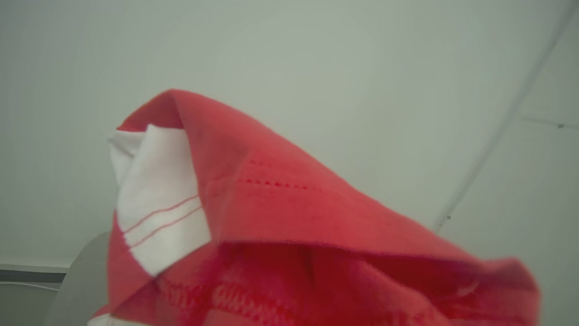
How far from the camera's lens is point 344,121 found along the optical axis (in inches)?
28.46

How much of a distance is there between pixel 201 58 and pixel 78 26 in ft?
0.833

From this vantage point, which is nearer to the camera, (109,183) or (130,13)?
(130,13)

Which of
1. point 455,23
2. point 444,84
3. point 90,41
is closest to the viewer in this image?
point 90,41

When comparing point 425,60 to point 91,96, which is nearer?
point 91,96

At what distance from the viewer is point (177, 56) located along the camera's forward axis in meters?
0.529

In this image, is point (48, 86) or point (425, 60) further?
point (425, 60)

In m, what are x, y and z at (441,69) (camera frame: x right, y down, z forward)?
(0.466, -0.342, 0.662)

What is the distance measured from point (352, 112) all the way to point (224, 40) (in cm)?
42.5

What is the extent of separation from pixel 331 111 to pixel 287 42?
228 mm

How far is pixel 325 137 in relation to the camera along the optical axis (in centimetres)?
72.6

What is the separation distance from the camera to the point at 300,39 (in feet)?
1.899

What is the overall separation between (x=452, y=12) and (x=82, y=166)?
1075 millimetres

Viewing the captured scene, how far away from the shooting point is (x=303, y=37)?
0.578 meters

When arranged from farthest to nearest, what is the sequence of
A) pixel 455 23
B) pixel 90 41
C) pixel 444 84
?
pixel 444 84 → pixel 455 23 → pixel 90 41

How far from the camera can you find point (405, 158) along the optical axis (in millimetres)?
773

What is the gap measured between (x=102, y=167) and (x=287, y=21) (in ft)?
2.016

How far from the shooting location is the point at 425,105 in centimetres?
70.3

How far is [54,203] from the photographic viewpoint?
0.567 metres

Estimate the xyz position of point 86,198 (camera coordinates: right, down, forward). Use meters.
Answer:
(-0.560, 0.050, 0.594)

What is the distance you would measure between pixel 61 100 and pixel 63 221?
0.335 meters

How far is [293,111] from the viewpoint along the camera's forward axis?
658mm

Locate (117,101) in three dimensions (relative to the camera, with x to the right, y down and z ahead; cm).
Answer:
(-41.7, -19.3, 52.8)
